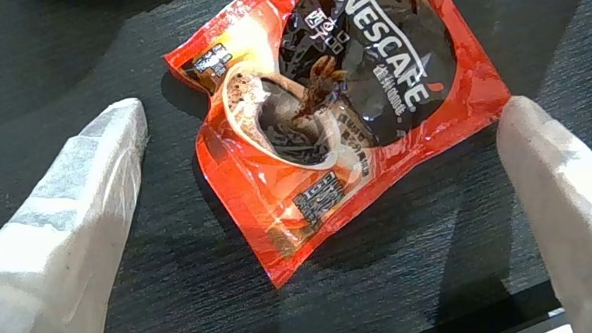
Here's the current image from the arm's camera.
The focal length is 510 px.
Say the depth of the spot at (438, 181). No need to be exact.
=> 145 mm
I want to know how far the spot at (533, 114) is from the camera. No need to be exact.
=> 112 mm
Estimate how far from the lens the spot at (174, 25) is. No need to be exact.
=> 136 mm
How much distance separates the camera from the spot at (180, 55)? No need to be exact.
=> 129 mm
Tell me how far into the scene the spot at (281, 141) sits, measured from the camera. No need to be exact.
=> 130 mm
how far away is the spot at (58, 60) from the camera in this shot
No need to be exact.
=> 136 mm
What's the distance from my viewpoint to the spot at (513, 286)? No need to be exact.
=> 153 mm
